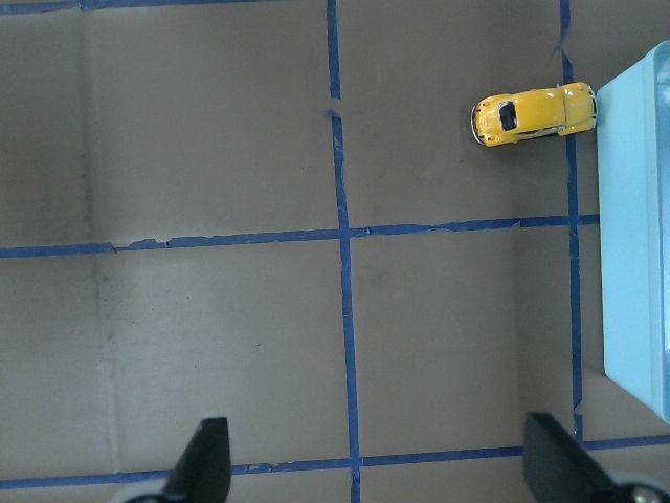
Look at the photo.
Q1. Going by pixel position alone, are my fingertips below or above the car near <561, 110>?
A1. The fingertips appear below the car near <561, 110> in the photo.

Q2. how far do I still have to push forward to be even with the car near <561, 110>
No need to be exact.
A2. Looks like 31 cm.

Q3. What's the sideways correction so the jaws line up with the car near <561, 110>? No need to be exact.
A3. 20 cm to the right, approximately.

